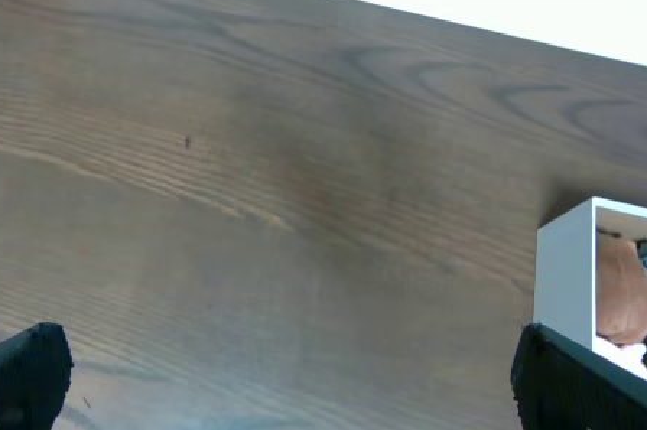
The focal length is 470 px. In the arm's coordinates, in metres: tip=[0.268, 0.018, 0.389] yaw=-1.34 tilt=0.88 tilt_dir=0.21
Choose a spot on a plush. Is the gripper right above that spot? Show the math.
Plush: at (624, 296)
Spot straight below the gripper: (263, 384)
Error right in the image ≈ 0.319 m
Error up in the image ≈ 0.074 m
Image right, in the arm's axes = (cos(yaw), sin(yaw)) = (cos(-1.34), sin(-1.34)) = (0.229, -0.973)
Image up, in the arm's axes = (-sin(yaw), cos(yaw)) = (0.973, 0.229)
Move = error right × image right + error up × image up = 0.319 × (0.229, -0.973) + 0.074 × (0.973, 0.229) = (0.145, -0.293) m
Goal = tip + move = (0.268, 0.018) + (0.145, -0.293) = (0.413, -0.275) m
Length of the move = √(0.145² + (-0.293)²) = 0.327 m
Lined up (within 0.02 m)? 0.327 ≥ 0.02, so no
